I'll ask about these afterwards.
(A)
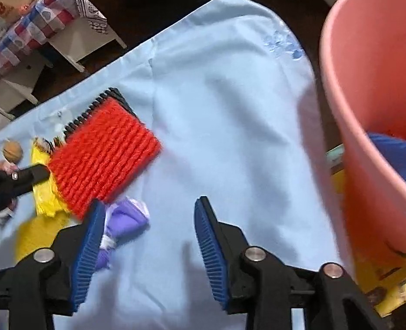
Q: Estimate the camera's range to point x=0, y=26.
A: 1497 mm
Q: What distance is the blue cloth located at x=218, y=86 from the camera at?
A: 217 mm
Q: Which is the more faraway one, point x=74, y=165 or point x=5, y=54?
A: Point x=5, y=54
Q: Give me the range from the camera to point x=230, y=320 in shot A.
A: 133 mm
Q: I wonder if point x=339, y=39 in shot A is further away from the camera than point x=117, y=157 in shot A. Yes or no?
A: No
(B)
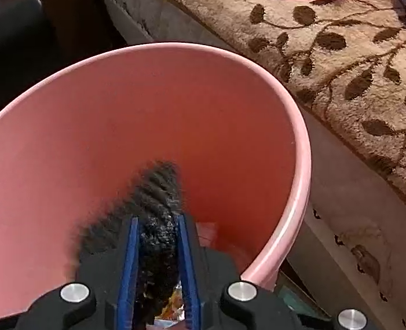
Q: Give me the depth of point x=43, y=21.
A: 1071 mm
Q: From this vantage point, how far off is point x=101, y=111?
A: 275 mm
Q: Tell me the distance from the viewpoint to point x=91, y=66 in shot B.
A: 255 mm
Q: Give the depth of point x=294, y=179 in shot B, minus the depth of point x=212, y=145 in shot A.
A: -49 mm
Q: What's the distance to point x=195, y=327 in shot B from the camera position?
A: 74 mm
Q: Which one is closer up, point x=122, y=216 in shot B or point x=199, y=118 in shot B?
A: Point x=122, y=216 in shot B
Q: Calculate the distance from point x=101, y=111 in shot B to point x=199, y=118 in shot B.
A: 80 mm
